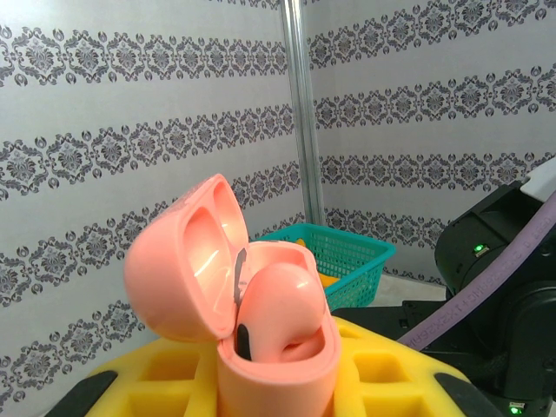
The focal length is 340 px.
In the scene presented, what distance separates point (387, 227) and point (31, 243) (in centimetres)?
66.7

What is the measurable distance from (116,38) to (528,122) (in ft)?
2.167

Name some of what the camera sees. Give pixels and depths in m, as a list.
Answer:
- open pink case [276, 387]: 0.049 m

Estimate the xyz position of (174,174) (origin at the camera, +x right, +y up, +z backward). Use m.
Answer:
(-0.173, 0.066, -0.604)

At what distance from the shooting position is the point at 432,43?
60.3 cm

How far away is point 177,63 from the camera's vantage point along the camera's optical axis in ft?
1.930

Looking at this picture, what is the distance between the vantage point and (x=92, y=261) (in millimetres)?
515

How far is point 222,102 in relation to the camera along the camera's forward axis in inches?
26.17

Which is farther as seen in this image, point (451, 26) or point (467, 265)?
point (451, 26)

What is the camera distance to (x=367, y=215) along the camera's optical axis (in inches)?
31.53

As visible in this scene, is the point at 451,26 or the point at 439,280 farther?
the point at 439,280

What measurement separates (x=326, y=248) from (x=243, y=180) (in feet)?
0.741

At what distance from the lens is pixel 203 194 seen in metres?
0.075

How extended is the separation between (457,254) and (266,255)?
0.139 metres

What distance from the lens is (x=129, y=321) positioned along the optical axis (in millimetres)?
566

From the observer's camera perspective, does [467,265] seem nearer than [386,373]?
No

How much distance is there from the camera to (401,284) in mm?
673

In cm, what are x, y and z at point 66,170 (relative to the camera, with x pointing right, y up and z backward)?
(-29.0, 5.7, -47.9)
